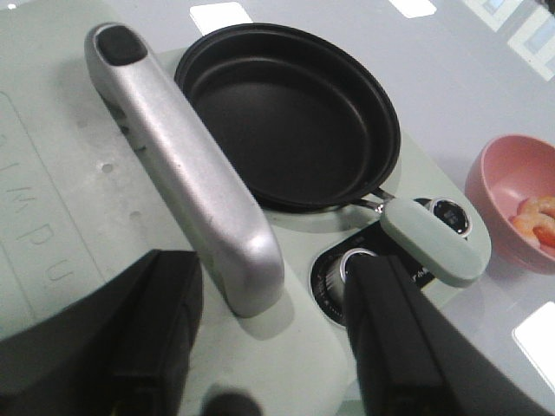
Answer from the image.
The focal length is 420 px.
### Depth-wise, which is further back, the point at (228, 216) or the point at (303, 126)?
The point at (303, 126)

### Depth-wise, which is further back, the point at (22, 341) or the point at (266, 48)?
The point at (266, 48)

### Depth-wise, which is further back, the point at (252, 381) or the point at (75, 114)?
The point at (75, 114)

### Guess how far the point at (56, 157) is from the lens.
19.2 cm

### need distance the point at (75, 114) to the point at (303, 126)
17.0 cm

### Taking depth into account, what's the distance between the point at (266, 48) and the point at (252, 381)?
25.9 cm

